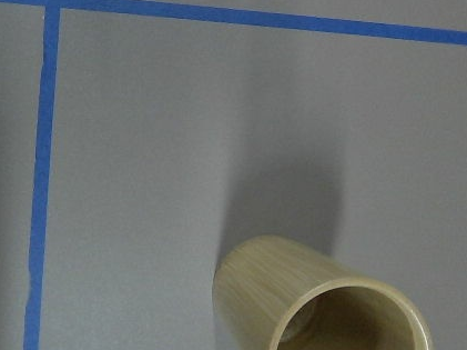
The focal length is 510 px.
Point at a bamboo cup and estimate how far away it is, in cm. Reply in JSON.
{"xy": [331, 346], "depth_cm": 32.9}
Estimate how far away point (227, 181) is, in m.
0.359
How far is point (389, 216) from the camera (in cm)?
37.3
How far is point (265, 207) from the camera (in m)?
0.362
